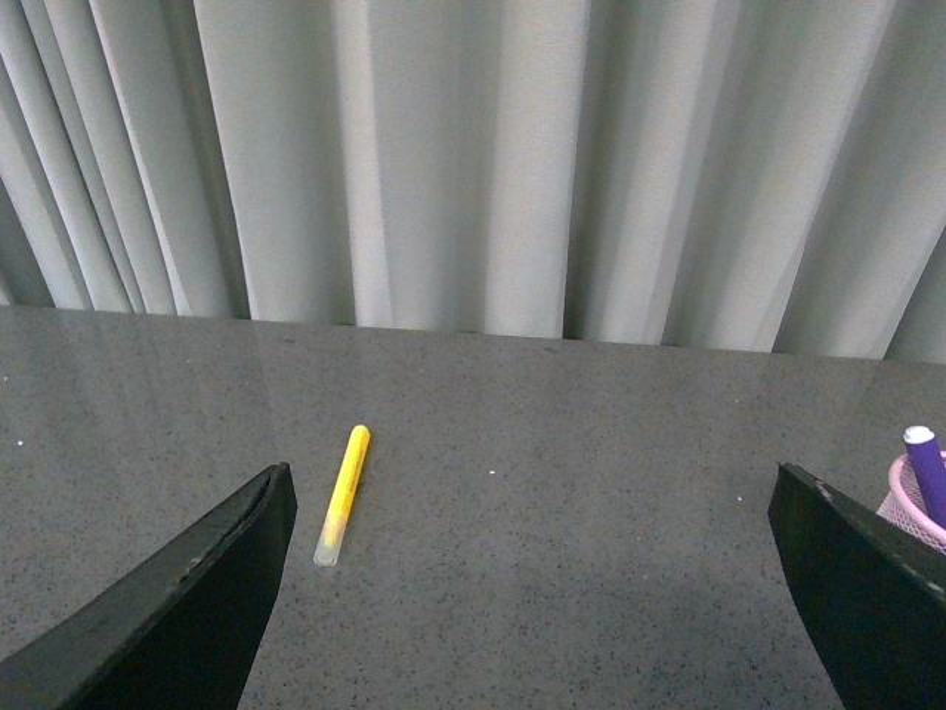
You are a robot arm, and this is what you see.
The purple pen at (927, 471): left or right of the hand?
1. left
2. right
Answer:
2.
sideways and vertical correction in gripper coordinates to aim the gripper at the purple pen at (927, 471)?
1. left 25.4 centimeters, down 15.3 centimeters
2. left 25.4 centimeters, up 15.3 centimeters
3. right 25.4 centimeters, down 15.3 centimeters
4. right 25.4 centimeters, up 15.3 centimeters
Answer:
3.
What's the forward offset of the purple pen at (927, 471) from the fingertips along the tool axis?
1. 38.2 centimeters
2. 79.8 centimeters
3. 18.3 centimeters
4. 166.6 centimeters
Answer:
3.
